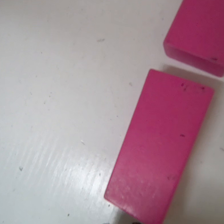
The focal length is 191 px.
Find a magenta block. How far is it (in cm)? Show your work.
Pixel: (160, 148)
Endpoints: (129, 214), (183, 78)
Size in pixels = √((183 - 129)² + (214 - 78)²) = 146 px
Real size ≈ 6.2 cm
Depth = focal length · real size / size in pixels = 191 · 6.2 / 146 = 8.1 cm
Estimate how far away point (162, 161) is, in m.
0.084
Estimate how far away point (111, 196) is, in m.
0.091
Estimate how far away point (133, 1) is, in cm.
10.6
